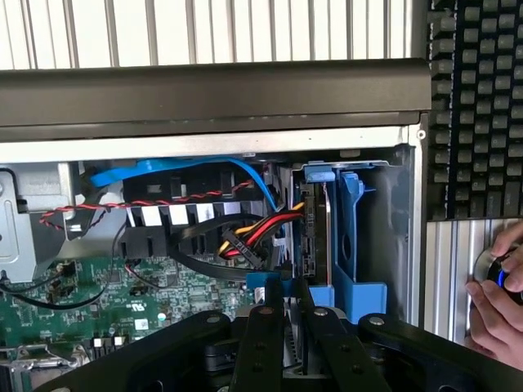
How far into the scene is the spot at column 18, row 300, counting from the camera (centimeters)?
About 32.9 cm
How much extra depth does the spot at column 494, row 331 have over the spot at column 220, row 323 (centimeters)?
About 23.9 cm
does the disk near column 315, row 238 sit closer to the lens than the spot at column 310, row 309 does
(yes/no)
No
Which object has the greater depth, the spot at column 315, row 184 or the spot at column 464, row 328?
The spot at column 464, row 328
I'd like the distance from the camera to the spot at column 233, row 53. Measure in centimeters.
About 33.1 cm
